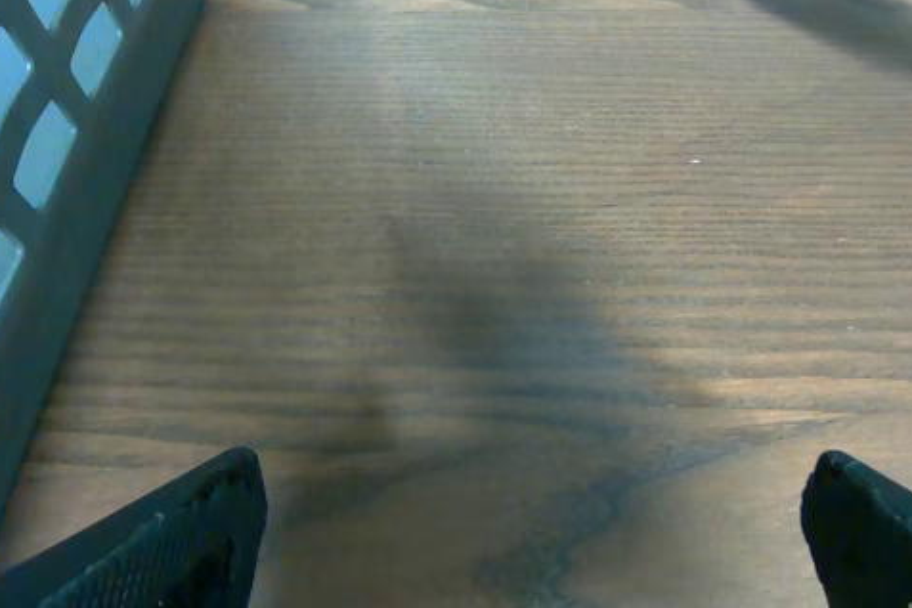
in the cam frame, jaws up or down toward the large grey plastic basket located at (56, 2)
A. up B. down
Answer: A
Is the large grey plastic basket further left than the gripper is?
A. No B. Yes
Answer: B
how far forward along the gripper's pointing direction is the large grey plastic basket relative to the finger tips
A. 8.8 cm B. 5.2 cm
Answer: A
